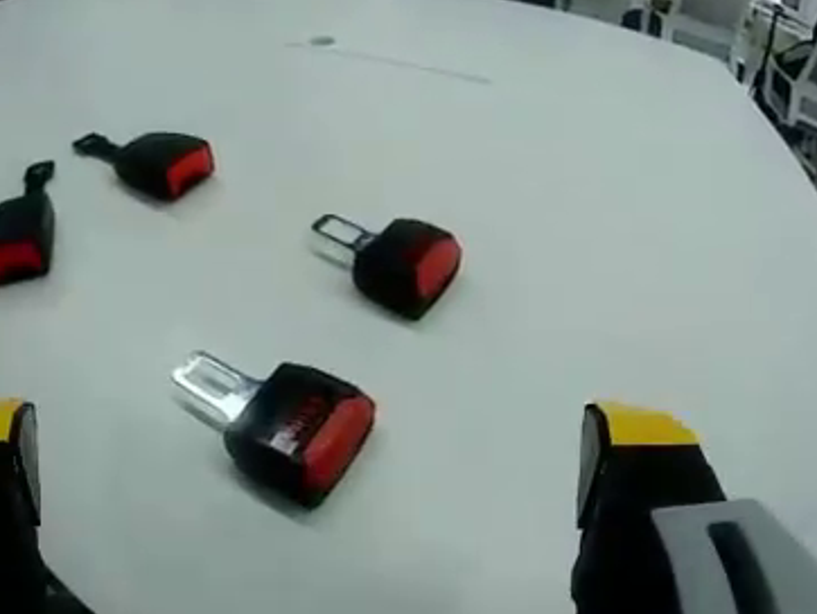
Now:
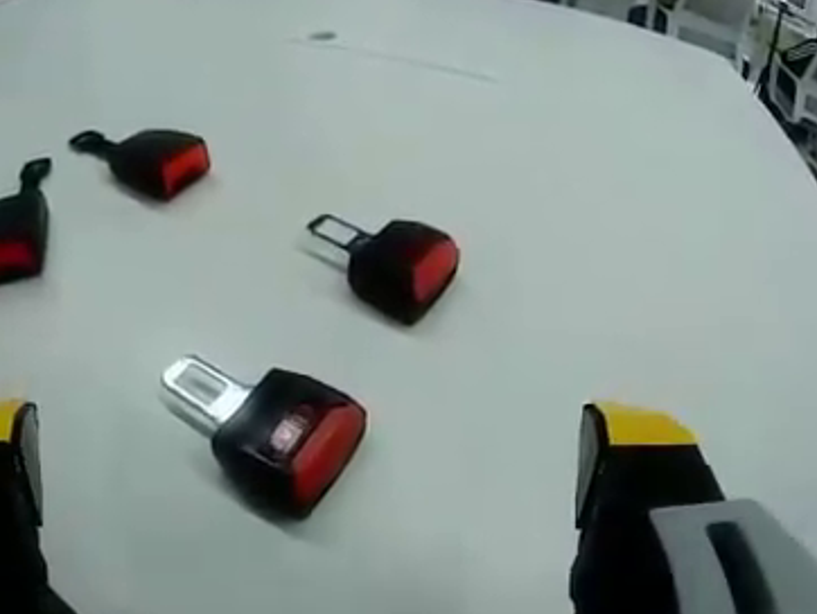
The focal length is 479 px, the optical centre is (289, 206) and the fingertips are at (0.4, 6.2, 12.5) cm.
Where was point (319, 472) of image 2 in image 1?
[329, 465]
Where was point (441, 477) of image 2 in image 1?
[446, 468]
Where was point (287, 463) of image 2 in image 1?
[298, 456]
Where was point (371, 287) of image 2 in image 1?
[375, 285]
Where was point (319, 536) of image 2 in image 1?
[329, 528]
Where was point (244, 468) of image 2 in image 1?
[256, 461]
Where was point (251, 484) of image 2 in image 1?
[263, 476]
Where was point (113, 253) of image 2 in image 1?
[120, 254]
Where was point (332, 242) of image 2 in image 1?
[337, 241]
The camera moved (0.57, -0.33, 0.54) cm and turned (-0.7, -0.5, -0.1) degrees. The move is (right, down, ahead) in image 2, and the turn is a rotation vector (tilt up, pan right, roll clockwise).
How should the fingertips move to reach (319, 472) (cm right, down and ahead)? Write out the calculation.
In image 1: (329, 465)
Lens distortion: too large to triangulate
Depth by eye ≈ 15.9 cm
Right of the camera ≈ 1.1 cm
Down from the camera ≈ 10.0 cm
Offset = (right, down, depth) − fingertips = (1.1, 10.0, 15.9) − (0.4, 6.2, 12.5) = (0.7, 3.8, 3.4) cm
Between the fingers? no
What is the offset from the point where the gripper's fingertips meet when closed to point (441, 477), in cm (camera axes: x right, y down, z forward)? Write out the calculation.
In image 1: (446, 468)
Lens distortion: too large to triangulate
Depth by eye ≈ 17.0 cm
Right of the camera ≈ 6.4 cm
Down from the camera ≈ 11.4 cm
Offset = (right, down, depth) − fingertips = (6.4, 11.4, 17.0) − (0.4, 6.2, 12.5) = (6.0, 5.2, 4.5) cm
Between the fingers? no
